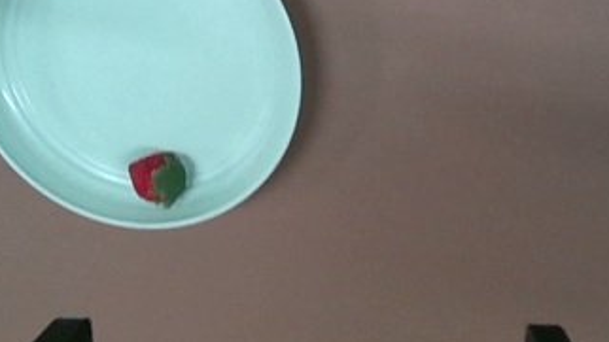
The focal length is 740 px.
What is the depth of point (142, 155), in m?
0.46
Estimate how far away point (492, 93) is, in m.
0.43
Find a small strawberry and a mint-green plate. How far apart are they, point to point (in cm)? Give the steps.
Small strawberry: pixel (157, 174), depth ≈ 43.2 cm
Mint-green plate: pixel (125, 34), depth ≈ 43.0 cm
Difference across the image ≈ 8.4 cm
Depth difference = 43.2 - 43.0 = 0.2 cm
Straight-line distance = √(difference across the image² + depth difference²) = √(8.4² + 0.2²) = 8.4 cm
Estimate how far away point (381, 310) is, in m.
0.48
